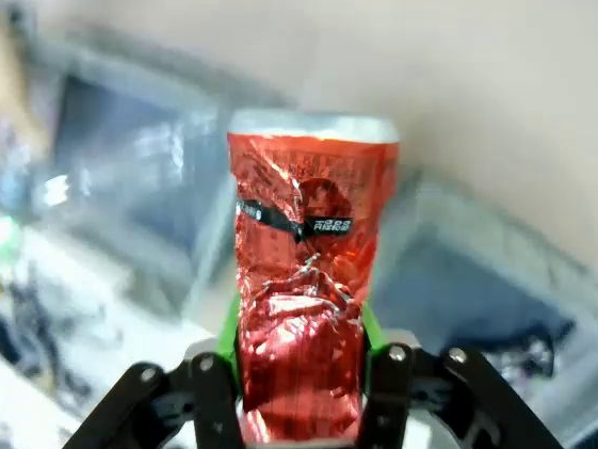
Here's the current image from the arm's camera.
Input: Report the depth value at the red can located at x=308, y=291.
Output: 11.2 centimeters
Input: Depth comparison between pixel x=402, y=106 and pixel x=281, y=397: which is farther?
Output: pixel x=402, y=106
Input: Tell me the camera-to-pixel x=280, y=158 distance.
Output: 10.2 centimeters
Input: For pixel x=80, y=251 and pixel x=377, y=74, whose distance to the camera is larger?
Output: pixel x=80, y=251
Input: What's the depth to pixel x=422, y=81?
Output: 28.5 centimeters
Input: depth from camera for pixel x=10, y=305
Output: 72.2 centimeters
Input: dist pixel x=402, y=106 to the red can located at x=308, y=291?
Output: 23.1 centimeters
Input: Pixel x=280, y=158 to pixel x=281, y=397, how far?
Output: 7.4 centimeters
